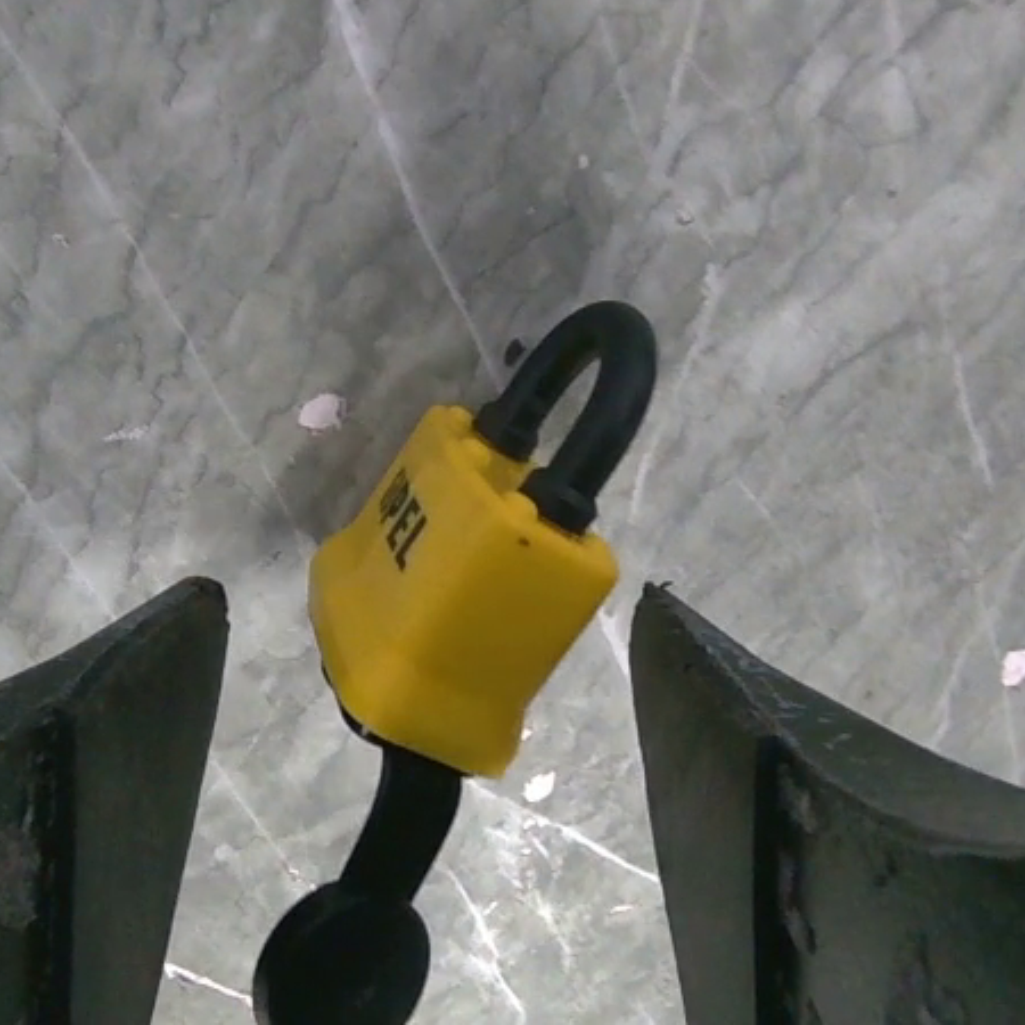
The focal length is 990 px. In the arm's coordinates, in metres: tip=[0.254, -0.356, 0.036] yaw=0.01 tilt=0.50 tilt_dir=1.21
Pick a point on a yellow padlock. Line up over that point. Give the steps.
Yellow padlock: at (463, 591)
Where the gripper would land: (426, 599)
Offset right in the picture ≈ 0.001 m
Offset up in the picture ≈ 0.015 m
Picture right, in the arm's axes = (cos(yaw), sin(yaw)) = (cos(0.01), sin(0.01)) = (1.000, 0.010)
Picture up, in the arm's axes = (-sin(yaw), cos(yaw)) = (-0.010, 1.000)
Move = offset right · picture right + offset up · picture up = 0.001 · (1.000, 0.010) + 0.015 · (-0.010, 1.000) = (0.001, 0.015) m
New position = tip + move = (0.254, -0.356) + (0.001, 0.015) = (0.255, -0.341) m
Distance to move = √(0.001² + 0.015²) = 0.015 m
Already lined up (within 0.02 m)? 0.015 < 0.02, so yes
